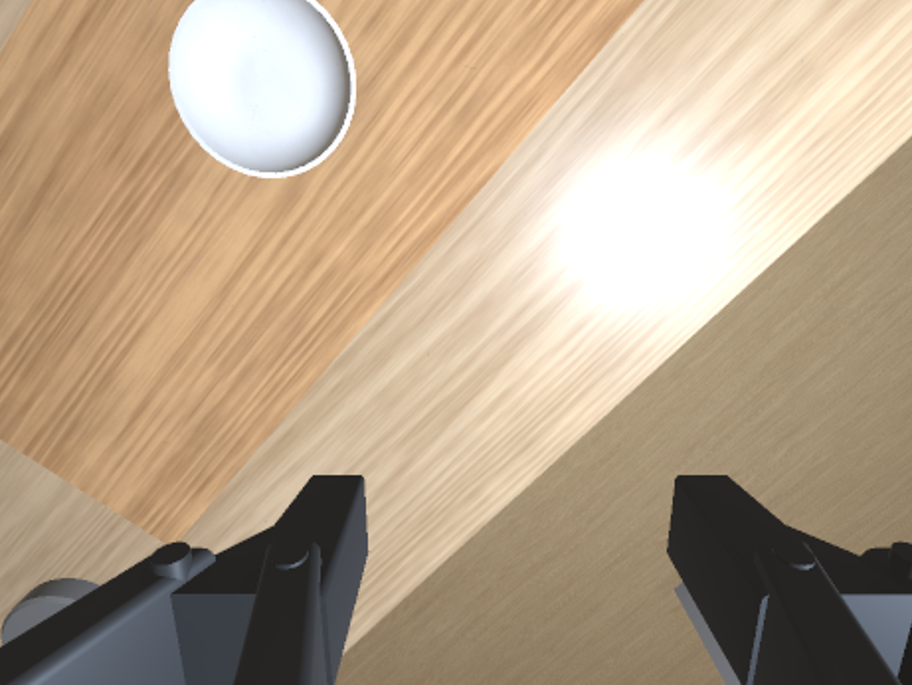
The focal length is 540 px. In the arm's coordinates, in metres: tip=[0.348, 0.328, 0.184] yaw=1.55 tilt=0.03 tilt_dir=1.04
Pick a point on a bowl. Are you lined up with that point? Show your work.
Bowl: at (262, 76)
Where the gripper would land: (463, 261)
Offset right in the picture ~ -0.120 m
Offset up in the picture ~ 0.113 m
Picture right, in the arm's axes = (cos(yaw), sin(yaw)) = (cos(1.55), sin(1.55)) = (0.021, 1.000)
Picture up, in the arm's axes = (-sin(yaw), cos(yaw)) = (-1.000, 0.021)
Move = offset right * picture right + offset up * picture up = -0.120 * (0.021, 1.000) + 0.113 * (-1.000, 0.021) = (-0.116, -0.118) m
New position = tip + move = (0.348, 0.328) + (-0.116, -0.118) = (0.232, 0.210) m
Distance to move = sqrt((-0.116)**2 + (-0.118)**2) = 0.165 m
Lined up (within 0.02 m)? 0.165 >= 0.02, so no
